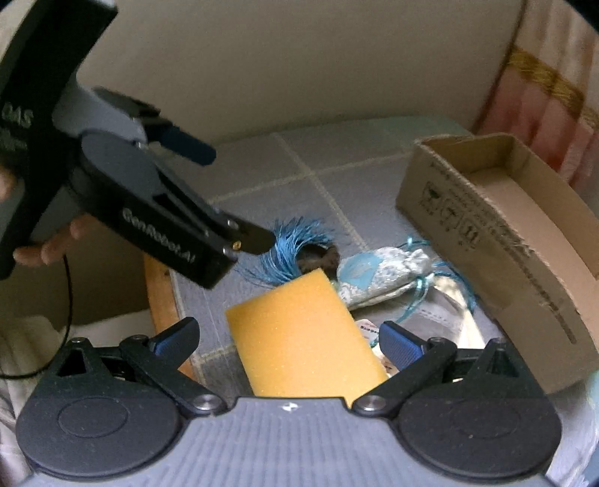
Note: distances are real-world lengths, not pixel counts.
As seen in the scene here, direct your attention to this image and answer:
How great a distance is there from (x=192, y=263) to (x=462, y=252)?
0.703ft

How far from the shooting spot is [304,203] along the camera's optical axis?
0.271m

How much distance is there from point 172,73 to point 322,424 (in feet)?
1.103

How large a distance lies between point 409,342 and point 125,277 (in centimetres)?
31.9

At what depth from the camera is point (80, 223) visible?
0.129 m

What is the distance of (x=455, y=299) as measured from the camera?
19.2cm

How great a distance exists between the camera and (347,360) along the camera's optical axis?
147 millimetres

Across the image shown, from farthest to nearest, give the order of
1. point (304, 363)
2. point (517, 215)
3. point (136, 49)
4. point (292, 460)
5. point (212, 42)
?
point (517, 215) → point (212, 42) → point (136, 49) → point (304, 363) → point (292, 460)

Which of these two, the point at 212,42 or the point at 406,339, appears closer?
the point at 406,339

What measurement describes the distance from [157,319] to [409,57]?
1.665 ft

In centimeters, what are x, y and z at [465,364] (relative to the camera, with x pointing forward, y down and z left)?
(7.4, 3.6, -5.8)

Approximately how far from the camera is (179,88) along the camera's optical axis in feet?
0.847

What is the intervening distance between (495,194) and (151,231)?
0.369 m

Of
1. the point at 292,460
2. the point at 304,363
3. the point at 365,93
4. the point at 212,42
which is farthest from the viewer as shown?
the point at 365,93

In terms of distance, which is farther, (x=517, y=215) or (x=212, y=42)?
(x=517, y=215)

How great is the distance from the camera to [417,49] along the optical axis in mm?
335

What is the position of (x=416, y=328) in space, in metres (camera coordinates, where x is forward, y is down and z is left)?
(0.176, 0.050, -0.087)

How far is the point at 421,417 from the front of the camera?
0.155 feet

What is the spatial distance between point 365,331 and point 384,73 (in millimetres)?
398

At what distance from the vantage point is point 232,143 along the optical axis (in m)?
0.332

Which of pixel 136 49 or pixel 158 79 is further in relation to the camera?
pixel 158 79

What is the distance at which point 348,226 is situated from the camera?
0.255m

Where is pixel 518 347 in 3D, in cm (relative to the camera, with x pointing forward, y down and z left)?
(17.2, 7.8, -19.7)
